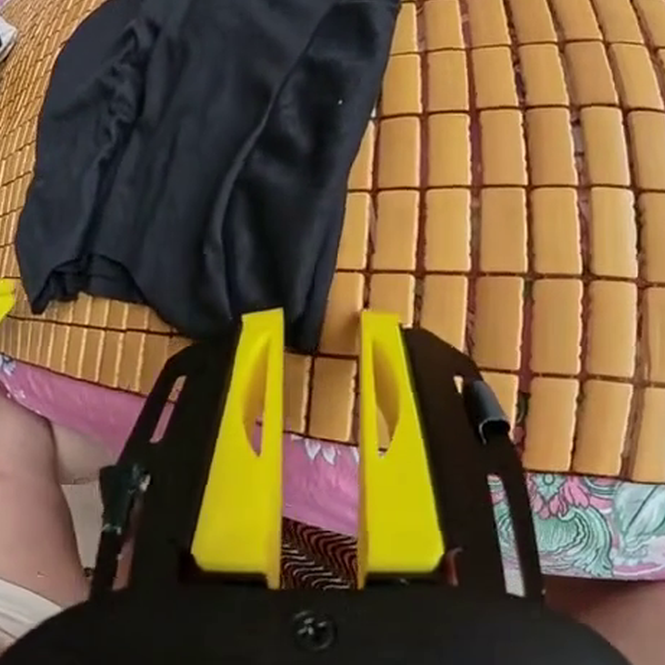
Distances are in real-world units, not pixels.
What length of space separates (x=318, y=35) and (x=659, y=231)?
19.0 centimetres

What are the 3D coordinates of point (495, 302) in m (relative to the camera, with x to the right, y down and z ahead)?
(0.064, -0.012, 0.152)

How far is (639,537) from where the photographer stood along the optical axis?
0.424 ft

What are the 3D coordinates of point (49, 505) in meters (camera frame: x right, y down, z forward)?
(-0.283, 0.178, 0.328)

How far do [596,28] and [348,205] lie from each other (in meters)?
0.152

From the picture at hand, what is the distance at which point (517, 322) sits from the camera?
149 millimetres

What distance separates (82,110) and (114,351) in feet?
0.670

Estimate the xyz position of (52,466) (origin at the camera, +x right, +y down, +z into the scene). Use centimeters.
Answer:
(-31.4, 15.5, 37.9)

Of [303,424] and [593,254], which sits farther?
[303,424]

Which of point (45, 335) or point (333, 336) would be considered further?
point (45, 335)

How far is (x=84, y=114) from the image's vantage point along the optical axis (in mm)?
262

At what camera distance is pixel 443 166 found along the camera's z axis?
16.3cm

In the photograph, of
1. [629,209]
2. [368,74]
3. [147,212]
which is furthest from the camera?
[147,212]

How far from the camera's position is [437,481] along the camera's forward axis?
0.072 meters

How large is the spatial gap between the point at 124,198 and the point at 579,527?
1.022 feet

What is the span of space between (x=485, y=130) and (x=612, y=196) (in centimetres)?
6.1

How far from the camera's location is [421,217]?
0.166 meters

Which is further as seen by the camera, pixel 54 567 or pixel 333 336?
pixel 54 567

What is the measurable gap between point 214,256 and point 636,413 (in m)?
0.201

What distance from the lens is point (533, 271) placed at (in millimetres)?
148

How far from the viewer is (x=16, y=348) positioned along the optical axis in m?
0.302

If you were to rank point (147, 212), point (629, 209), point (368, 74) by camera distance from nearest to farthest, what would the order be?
point (629, 209) < point (368, 74) < point (147, 212)

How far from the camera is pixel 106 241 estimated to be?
24.2 centimetres
